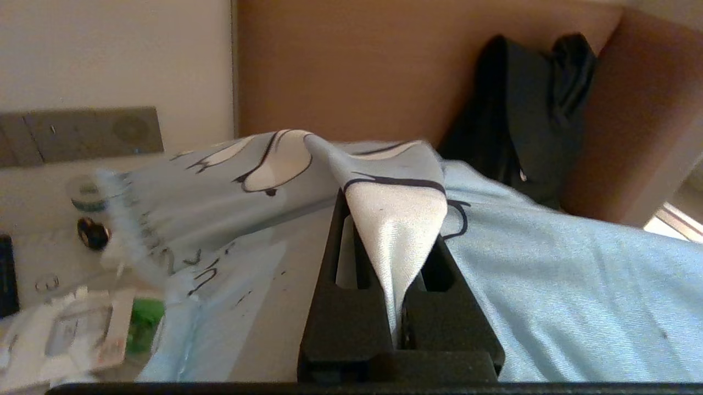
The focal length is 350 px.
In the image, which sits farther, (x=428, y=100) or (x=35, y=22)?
(x=428, y=100)

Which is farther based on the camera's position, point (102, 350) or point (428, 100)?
point (428, 100)

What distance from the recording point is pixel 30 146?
55.1cm

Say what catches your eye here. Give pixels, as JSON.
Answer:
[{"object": "penguin pillow", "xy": [549, 285]}]

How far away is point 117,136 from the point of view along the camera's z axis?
0.59 meters

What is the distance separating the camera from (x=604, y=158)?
79.2 cm

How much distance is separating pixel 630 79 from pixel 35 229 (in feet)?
3.92

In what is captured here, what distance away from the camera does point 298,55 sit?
598 mm

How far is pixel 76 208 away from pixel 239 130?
1.053ft

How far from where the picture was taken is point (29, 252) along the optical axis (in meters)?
0.60

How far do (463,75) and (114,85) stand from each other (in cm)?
63.3

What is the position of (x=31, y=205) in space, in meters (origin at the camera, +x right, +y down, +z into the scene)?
(-0.547, 0.007, 0.604)

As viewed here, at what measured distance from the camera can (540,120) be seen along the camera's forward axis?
0.72 metres

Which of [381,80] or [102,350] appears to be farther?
[381,80]

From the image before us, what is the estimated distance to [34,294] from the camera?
543 mm

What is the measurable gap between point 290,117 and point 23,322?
1.650 ft

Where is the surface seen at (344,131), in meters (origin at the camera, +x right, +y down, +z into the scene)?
(-0.014, -0.140, 0.722)

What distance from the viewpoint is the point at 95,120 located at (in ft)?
1.85
